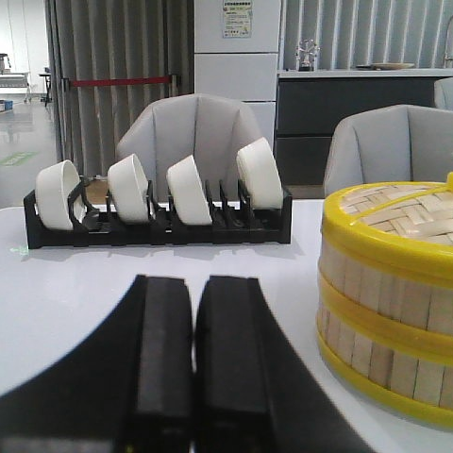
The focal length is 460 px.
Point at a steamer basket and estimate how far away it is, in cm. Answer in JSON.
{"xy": [407, 316], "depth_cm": 35.1}
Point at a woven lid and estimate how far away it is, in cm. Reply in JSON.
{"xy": [424, 231], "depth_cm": 35.7}
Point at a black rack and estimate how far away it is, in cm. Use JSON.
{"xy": [239, 224], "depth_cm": 75.0}
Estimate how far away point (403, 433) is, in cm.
35.1
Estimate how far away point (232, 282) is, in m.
0.121
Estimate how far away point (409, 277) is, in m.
0.344
